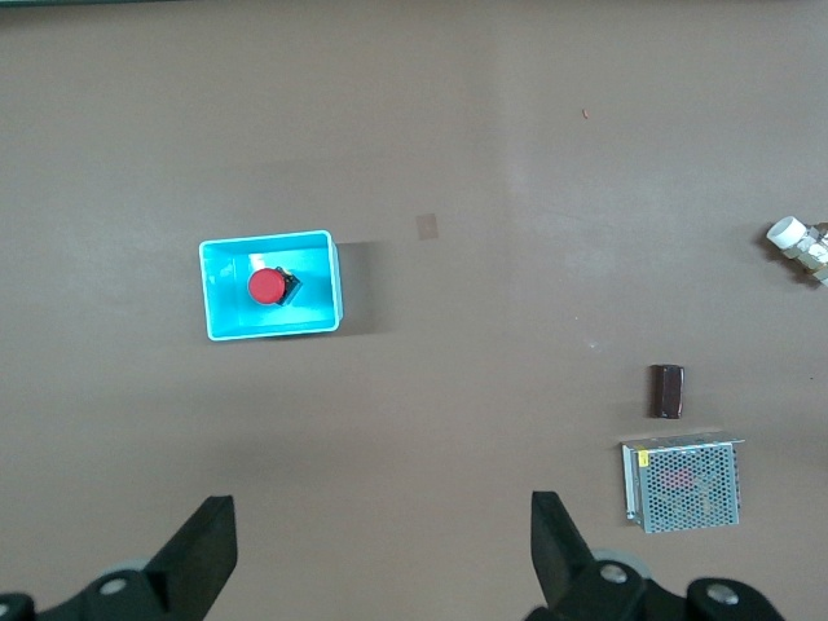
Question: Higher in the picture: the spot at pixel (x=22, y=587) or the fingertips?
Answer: The fingertips

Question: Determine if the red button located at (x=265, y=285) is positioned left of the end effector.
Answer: Yes

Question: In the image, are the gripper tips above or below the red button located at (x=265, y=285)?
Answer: Below

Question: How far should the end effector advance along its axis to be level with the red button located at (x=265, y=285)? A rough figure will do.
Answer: Around 37 centimetres

